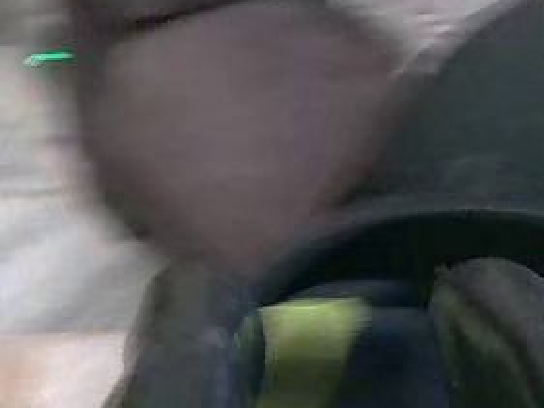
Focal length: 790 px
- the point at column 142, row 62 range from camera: 93.6 centimetres
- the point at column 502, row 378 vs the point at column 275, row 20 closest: the point at column 502, row 378
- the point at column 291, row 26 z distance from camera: 89.2 centimetres
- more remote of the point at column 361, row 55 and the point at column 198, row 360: the point at column 361, row 55
